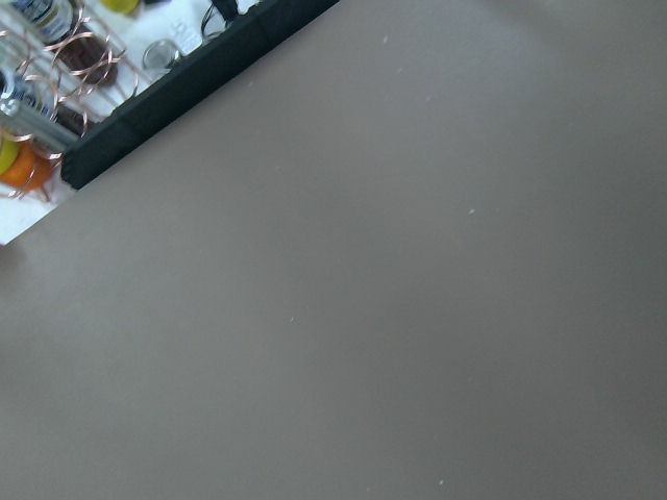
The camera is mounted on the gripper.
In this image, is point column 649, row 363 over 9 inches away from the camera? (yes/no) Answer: Yes.
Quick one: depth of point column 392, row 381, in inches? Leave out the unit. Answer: 18
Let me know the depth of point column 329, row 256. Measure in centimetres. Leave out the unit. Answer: 50
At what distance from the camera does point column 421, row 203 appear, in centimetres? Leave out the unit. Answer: 49
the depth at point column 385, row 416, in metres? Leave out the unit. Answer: 0.46
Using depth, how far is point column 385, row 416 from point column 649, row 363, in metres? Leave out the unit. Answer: 0.24
